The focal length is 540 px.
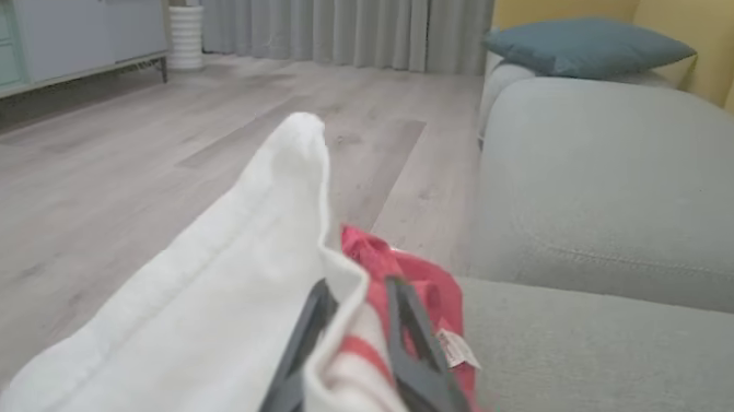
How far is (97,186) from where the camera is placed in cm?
158.8

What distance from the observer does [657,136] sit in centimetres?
97.7

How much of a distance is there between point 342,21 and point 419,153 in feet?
6.865

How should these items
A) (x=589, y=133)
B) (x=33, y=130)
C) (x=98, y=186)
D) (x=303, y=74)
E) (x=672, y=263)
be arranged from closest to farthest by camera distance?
(x=672, y=263) < (x=589, y=133) < (x=98, y=186) < (x=33, y=130) < (x=303, y=74)

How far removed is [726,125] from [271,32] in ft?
10.918

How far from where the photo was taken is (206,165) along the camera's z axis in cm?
179.5

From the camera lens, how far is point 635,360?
35.5 centimetres

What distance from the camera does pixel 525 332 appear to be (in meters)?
0.385

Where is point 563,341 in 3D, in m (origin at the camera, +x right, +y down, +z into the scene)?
(0.141, 0.097, 0.376)

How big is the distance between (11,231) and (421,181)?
1.172m

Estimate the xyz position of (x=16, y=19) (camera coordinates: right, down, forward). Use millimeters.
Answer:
(-1293, -692, 1979)

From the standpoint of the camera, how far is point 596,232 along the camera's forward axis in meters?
0.628

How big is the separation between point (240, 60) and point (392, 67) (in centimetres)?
106.9

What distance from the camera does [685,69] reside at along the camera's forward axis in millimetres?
1735

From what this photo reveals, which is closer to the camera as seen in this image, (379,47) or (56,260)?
(56,260)

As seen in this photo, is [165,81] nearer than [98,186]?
No

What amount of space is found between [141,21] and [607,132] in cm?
248.9

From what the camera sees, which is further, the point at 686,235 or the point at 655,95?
the point at 655,95

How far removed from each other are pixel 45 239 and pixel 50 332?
41.3cm

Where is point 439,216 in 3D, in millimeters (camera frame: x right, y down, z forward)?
(204, 33, 1523)

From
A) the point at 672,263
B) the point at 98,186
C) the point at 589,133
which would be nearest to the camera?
the point at 672,263

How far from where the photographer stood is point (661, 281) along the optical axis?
0.582 m

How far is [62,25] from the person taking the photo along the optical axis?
7.237 feet
